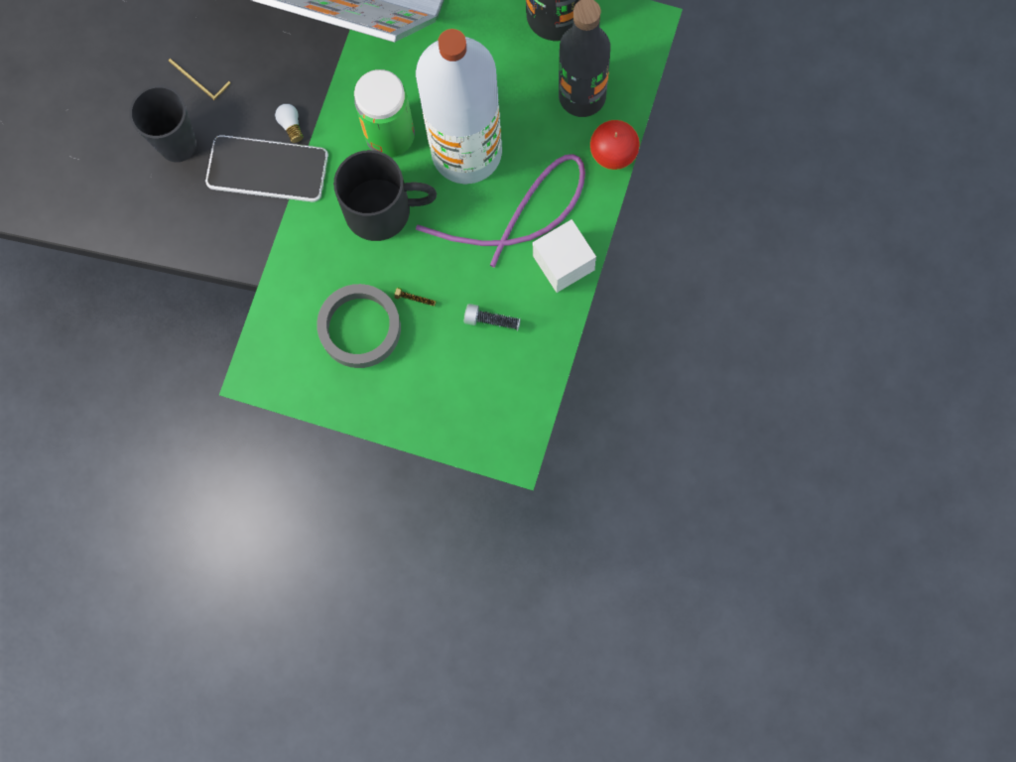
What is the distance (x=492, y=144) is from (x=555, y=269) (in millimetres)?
166

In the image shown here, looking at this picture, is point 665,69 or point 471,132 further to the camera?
point 665,69

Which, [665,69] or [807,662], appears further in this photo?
[665,69]

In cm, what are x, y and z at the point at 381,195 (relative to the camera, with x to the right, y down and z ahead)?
(-15.6, -22.8, 194.4)

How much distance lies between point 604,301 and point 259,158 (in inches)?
30.82

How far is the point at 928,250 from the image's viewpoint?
8.438 ft

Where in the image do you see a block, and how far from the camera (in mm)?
(564,256), 1868 mm

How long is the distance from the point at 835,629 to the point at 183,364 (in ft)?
3.677

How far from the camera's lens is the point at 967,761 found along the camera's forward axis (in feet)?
7.843

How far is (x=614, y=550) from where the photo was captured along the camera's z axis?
247.5 cm

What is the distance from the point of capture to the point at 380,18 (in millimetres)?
1872

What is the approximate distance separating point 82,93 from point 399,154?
413 mm

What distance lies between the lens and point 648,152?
2621 mm

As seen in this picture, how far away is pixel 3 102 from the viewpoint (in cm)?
198.9

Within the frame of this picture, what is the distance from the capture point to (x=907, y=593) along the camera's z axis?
244.9cm

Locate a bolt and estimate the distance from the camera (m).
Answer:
(413, 297), 1.909 m

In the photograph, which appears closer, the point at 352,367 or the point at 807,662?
the point at 352,367

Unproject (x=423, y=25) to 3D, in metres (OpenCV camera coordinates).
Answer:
(-0.104, -0.435, 1.925)

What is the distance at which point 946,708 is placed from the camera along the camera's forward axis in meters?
2.409
